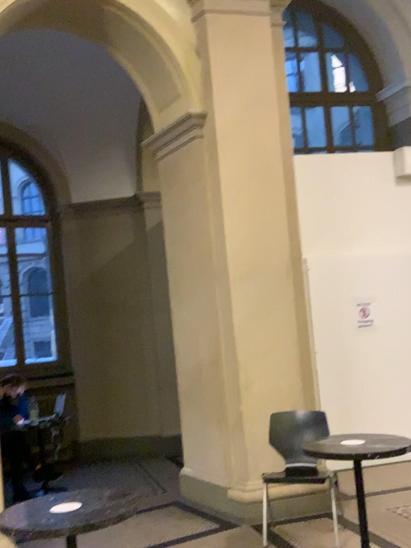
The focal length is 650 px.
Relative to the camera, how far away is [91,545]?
4323 mm

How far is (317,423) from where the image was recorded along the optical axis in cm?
456

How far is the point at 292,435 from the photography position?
4.52 m

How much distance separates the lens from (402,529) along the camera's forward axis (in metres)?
4.23

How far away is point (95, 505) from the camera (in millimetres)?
2802

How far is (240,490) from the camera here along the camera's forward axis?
4718mm

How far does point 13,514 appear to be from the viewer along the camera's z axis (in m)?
2.77

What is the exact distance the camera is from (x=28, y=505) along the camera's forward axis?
112 inches
